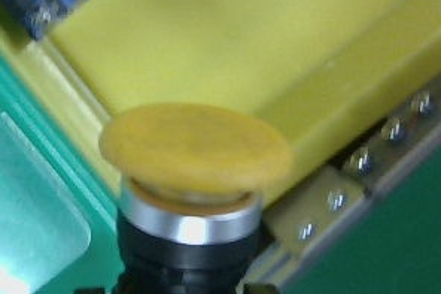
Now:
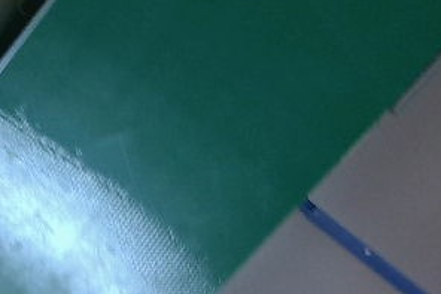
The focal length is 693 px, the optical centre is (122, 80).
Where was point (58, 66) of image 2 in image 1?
out of view
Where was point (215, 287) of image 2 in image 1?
out of view
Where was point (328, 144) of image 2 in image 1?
out of view
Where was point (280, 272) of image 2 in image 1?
out of view
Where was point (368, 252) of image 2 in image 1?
out of view
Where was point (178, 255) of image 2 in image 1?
out of view
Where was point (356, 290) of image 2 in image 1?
out of view
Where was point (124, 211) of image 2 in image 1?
out of view
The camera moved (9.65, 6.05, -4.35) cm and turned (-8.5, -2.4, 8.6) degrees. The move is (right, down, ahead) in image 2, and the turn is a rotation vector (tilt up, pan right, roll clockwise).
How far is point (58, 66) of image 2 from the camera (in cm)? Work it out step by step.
Match in image 1: out of view, so can't triangulate
Estimated depth ~ 29.8 cm
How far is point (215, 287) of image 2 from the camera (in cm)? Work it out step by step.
Match in image 1: out of view, so can't triangulate
Estimated depth ~ 33.2 cm
